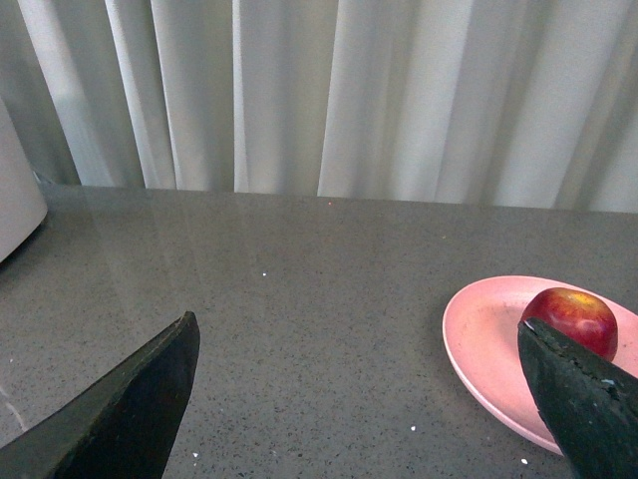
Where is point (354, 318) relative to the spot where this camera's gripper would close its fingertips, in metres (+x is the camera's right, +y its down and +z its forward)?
(0.032, 0.063, 0.353)

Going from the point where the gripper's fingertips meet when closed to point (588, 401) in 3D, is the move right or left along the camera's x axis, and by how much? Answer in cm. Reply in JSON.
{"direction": "right", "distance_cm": 4.4}

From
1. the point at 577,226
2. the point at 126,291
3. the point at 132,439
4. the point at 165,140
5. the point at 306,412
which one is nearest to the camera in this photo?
the point at 132,439

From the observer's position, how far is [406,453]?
1.043ft

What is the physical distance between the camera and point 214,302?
18.81 inches

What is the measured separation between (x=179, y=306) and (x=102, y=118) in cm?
42.8

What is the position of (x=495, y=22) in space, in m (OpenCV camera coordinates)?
(0.249, -0.312, 0.553)

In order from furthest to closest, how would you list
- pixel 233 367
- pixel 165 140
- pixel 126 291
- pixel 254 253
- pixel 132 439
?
pixel 165 140
pixel 254 253
pixel 126 291
pixel 233 367
pixel 132 439

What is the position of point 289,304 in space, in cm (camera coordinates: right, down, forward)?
(-3.4, 7.1, 47.5)

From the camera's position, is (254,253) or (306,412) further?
(254,253)

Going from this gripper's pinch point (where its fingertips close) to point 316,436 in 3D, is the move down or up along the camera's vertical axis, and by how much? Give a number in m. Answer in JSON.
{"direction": "down", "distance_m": 0.138}

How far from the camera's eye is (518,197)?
2.313 feet

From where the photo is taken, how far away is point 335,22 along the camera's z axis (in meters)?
0.582

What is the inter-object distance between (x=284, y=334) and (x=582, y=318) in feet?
0.938

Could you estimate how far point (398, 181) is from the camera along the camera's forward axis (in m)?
0.716

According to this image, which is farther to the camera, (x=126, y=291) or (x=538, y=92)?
(x=538, y=92)

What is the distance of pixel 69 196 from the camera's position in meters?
0.746

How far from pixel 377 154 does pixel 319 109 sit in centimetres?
12.7

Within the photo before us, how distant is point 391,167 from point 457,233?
0.173 m

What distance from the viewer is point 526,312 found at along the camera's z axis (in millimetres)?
389

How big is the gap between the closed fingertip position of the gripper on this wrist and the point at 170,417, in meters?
0.047

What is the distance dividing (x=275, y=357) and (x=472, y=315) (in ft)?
0.734

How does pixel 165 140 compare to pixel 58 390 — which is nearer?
pixel 58 390

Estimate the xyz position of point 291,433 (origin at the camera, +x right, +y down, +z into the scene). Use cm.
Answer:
(-2.3, 15.8, 33.2)

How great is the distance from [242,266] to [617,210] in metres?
0.663

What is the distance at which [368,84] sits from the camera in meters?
0.620

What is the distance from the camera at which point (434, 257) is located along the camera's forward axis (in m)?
0.561
